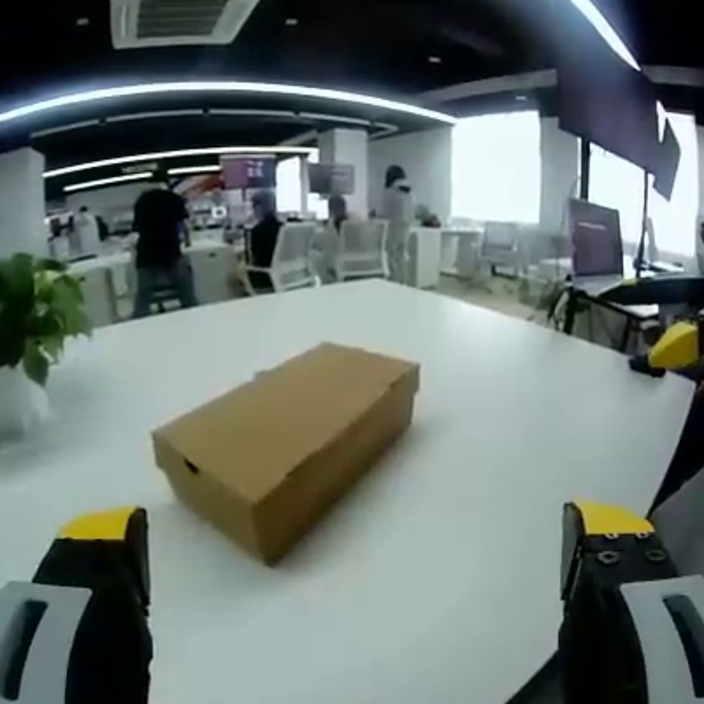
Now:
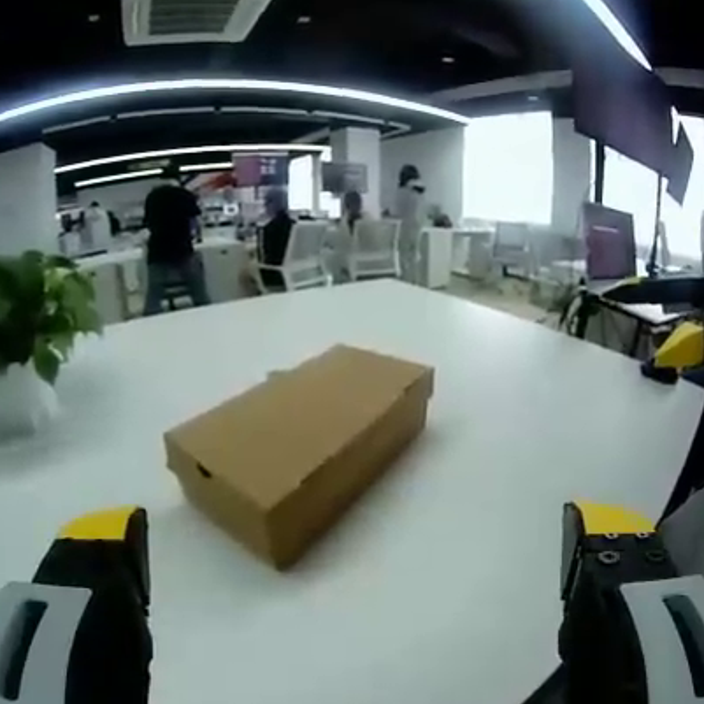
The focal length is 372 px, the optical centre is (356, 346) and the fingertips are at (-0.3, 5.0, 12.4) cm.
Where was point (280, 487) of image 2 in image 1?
[266, 480]
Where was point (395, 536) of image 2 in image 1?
[383, 531]
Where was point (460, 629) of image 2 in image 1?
[451, 625]
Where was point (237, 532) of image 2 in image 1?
[228, 529]
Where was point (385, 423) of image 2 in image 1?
[369, 420]
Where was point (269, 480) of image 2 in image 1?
[256, 475]
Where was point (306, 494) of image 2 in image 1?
[292, 487]
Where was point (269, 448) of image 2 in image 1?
[255, 444]
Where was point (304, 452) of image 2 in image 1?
[290, 446]
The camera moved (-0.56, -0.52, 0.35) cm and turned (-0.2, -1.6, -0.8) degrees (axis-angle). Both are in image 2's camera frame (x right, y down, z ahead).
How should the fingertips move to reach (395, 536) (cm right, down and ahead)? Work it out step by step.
Same point in image 1: (383, 531)
Lens distortion: too large to triangulate
Depth ≈ 32.8 cm
Right of the camera ≈ 3.9 cm
Down from the camera ≈ 18.6 cm
Offset = (right, down, depth) - fingertips = (3.9, 18.6, 32.8) - (-0.3, 5.0, 12.4) = (4.2, 13.6, 20.4) cm
Would the fingertips close on that exact spot? no
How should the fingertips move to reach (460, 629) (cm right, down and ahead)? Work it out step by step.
Same point in image 1: (451, 625)
Lens distortion: too large to triangulate
Depth ≈ 22.5 cm
Right of the camera ≈ 8.4 cm
Down from the camera ≈ 22.7 cm
Offset = (right, down, depth) - fingertips = (8.4, 22.7, 22.5) - (-0.3, 5.0, 12.4) = (8.7, 17.7, 10.1) cm
Would the fingertips close on that exact spot? no
